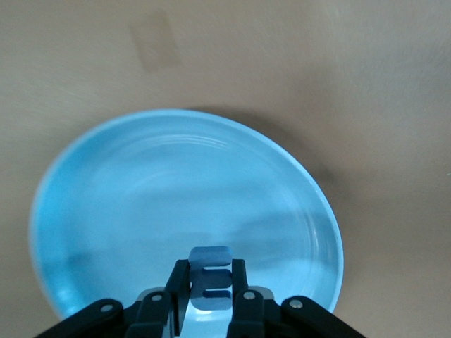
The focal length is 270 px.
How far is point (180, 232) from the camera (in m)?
0.186
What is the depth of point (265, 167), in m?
0.161
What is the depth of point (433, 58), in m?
0.147
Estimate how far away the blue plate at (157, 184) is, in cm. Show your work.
True size ≈ 18.1 cm
Opposite edges: (31, 215), (329, 208)
Size in pixels = √((329 - 31)² + (215 - 208)²) = 298 px
Distance = focal length · true size / size in pixels = 270 · 18.1 / 298 = 16.4 cm
